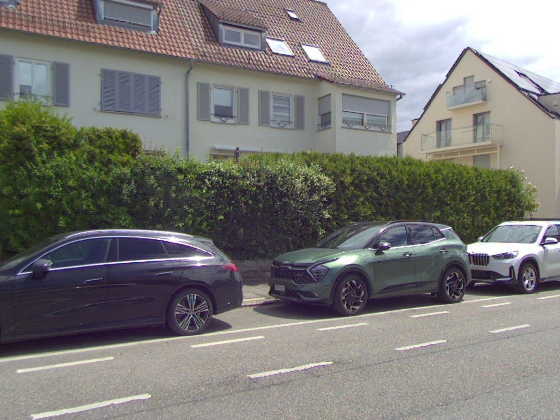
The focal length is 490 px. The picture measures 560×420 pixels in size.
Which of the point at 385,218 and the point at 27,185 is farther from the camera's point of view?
the point at 385,218

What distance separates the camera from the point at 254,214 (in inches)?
457

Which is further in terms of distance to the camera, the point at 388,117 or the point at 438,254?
the point at 388,117

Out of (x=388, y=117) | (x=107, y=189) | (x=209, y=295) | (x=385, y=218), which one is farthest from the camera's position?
(x=388, y=117)

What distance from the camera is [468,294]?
10.6 meters

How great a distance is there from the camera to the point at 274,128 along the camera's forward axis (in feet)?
71.6

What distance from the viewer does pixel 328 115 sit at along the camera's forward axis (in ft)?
71.4

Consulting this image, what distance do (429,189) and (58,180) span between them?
35.0 feet

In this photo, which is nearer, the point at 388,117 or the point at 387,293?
the point at 387,293

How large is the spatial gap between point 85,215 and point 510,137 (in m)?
28.8

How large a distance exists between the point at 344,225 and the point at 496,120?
2319cm

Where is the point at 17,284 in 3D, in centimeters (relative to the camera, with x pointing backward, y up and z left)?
(-583, -87, 319)

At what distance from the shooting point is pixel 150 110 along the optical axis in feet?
62.2

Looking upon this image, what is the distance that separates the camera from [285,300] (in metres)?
9.81

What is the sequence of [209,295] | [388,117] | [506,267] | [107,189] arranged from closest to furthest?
[209,295]
[107,189]
[506,267]
[388,117]

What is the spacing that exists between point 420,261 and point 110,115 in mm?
13425

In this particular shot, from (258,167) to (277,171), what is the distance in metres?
0.47

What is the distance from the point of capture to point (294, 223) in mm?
12430

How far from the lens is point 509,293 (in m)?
10.8

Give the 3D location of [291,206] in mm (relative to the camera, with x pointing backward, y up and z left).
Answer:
(-12123, 74, -282)

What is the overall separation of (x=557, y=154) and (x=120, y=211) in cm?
2853

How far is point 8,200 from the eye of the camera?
30.1 feet

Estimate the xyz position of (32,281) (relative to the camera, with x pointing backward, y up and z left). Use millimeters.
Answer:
(-5752, -823, 2968)
